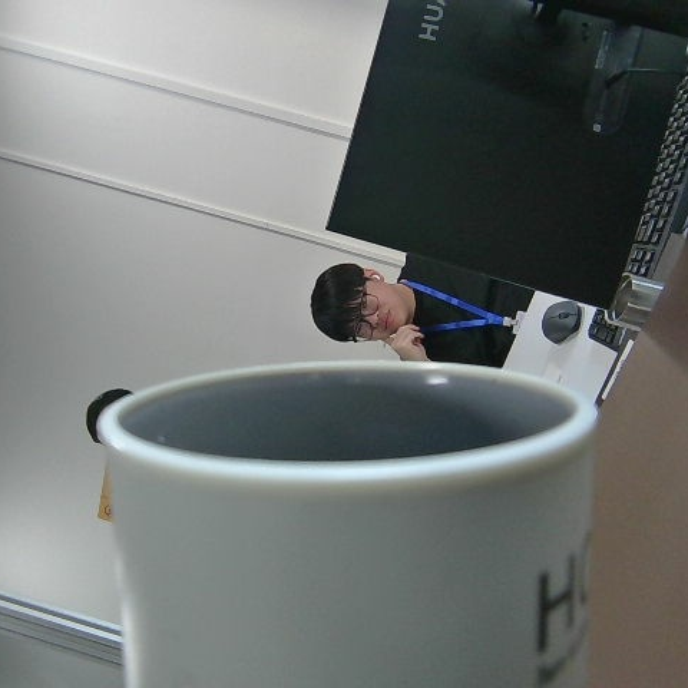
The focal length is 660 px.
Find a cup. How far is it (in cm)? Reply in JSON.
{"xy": [367, 523], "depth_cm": 8.7}
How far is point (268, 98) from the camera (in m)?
2.495
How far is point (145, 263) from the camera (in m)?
2.783
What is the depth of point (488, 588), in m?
0.092
